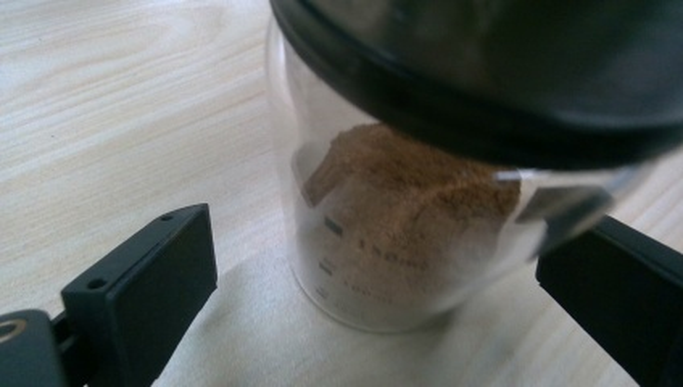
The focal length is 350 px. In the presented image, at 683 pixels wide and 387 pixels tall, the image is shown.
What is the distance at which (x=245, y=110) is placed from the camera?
14.6 centimetres

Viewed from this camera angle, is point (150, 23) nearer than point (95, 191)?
No

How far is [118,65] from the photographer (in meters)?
0.15

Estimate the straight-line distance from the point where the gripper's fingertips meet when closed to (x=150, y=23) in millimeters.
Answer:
146

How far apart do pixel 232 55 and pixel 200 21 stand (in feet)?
0.10

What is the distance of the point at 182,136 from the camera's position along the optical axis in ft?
0.45

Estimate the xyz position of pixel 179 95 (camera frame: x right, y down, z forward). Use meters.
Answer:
(-0.068, -0.041, 0.147)

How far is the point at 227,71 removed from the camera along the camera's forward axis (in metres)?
0.16

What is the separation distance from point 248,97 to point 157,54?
0.164 ft

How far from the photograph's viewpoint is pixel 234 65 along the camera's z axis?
0.16 m

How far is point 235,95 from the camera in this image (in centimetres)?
15.0

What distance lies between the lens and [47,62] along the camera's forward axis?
15.2cm

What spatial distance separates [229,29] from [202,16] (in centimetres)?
1.7

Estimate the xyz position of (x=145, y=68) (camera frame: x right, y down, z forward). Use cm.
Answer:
(-8.6, -5.5, 15.3)

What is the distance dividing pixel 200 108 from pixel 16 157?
0.219ft

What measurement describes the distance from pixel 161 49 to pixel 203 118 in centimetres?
4.8

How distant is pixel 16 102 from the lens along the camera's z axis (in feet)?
0.46

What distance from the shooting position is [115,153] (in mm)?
130

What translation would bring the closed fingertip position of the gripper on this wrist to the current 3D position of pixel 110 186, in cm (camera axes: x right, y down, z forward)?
(-9.2, -0.9, 1.0)

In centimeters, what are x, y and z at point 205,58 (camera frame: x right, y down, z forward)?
(-6.2, -6.1, 15.9)

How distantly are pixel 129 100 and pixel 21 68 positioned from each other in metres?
0.05
